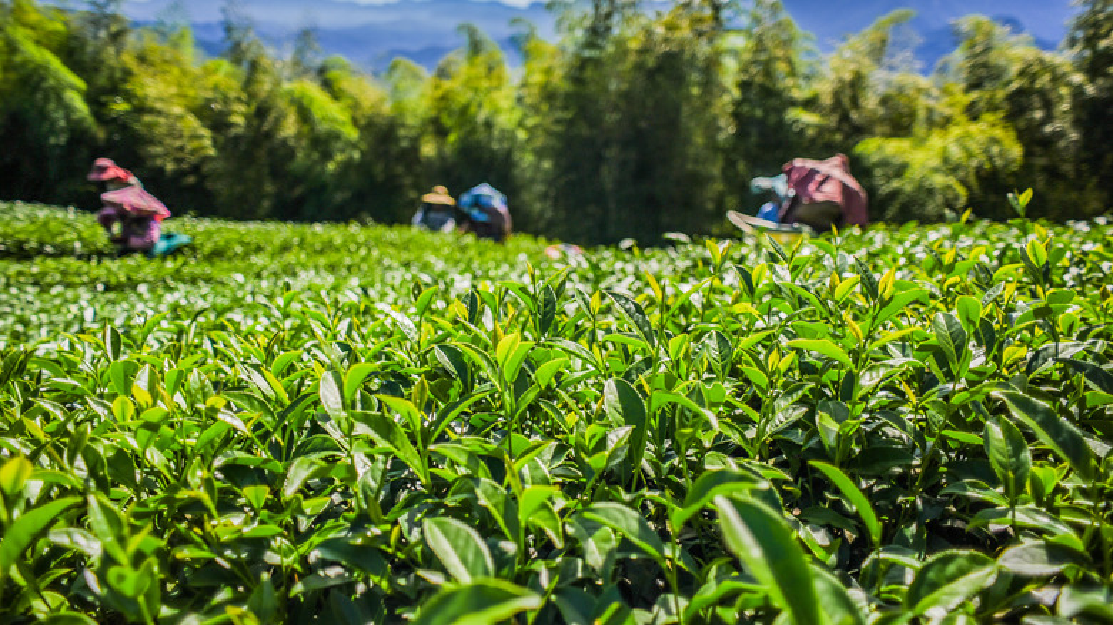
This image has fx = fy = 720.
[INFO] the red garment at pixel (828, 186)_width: 0.58 m
